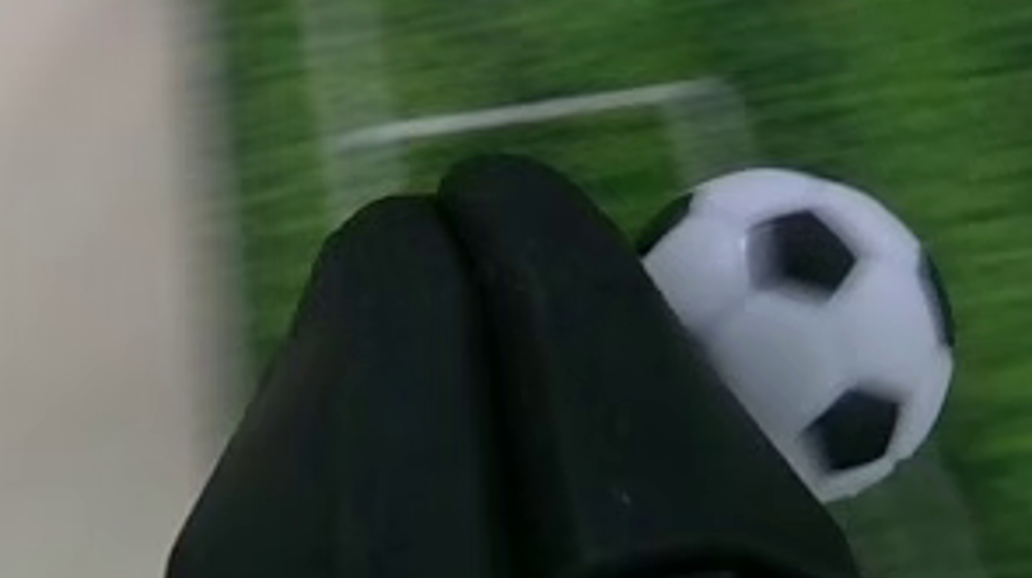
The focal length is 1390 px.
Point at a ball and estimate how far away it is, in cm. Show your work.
Pixel: (806, 324)
Edge pixels: (708, 183), (926, 439)
Span in pixels = √((926 − 708)² + (439 − 183)²) = 336 px
Real span ≈ 2.5 cm
Depth = focal length × real span ÷ span in pixels = 1390 × 2.5 ÷ 336 = 10.3 cm
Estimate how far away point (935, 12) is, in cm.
13.0
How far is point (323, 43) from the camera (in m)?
0.131
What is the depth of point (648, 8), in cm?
13.2
